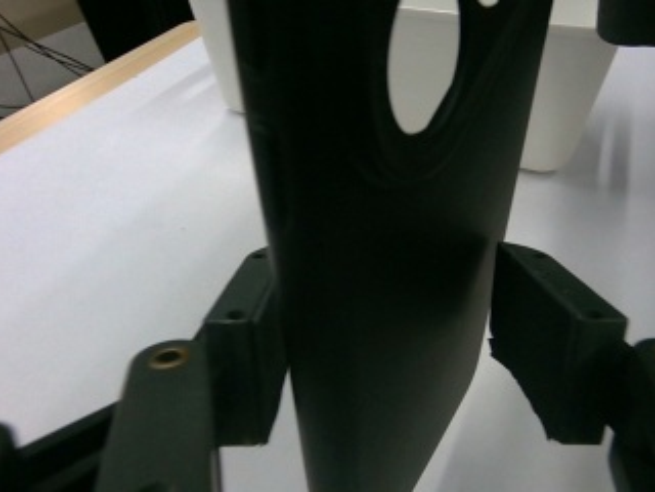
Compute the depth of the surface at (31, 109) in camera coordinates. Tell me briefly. Close to 0.446 meters.
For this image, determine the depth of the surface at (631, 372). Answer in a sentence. It's 0.064 meters away.
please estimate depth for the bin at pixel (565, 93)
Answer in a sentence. It's 0.237 meters away.
